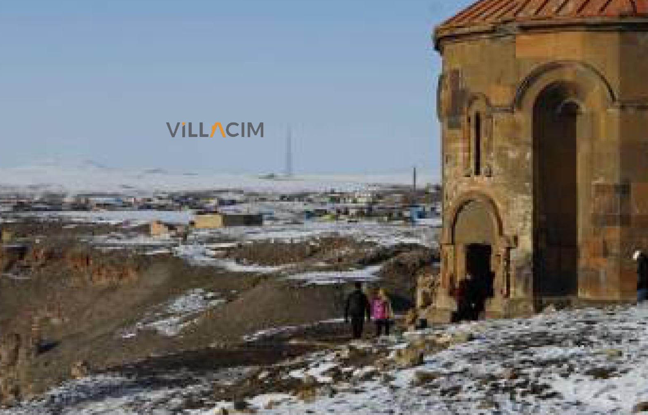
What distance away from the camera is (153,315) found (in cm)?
4388

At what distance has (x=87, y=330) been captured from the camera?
4571cm

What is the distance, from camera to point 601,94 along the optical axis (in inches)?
926

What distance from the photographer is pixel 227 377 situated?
70.8 feet

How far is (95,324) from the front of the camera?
4665 centimetres

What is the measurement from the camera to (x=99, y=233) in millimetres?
74482

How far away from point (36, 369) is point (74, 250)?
17981 mm

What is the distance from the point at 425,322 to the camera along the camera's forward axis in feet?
84.3

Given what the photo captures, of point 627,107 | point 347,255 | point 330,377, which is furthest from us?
point 347,255

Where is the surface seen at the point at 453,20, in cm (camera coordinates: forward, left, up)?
(2525, -234, 338)

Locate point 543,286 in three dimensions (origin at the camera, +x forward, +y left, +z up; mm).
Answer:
(24226, -3710, -1326)

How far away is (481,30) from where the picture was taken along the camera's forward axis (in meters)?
24.4

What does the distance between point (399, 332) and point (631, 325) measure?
6.26m

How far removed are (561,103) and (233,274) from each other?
85.4 feet

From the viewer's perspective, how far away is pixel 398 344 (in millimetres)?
21665

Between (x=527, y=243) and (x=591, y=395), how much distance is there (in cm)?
772

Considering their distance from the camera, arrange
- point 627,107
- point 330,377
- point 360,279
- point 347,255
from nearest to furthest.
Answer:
1. point 330,377
2. point 627,107
3. point 360,279
4. point 347,255

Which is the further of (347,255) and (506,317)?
(347,255)

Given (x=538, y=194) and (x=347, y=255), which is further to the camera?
(x=347, y=255)

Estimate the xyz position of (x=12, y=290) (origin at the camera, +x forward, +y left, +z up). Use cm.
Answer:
(5349, 1205, -323)

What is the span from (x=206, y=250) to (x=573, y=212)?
35.0m

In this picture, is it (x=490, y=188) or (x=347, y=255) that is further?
(x=347, y=255)

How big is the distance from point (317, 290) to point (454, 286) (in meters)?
13.6
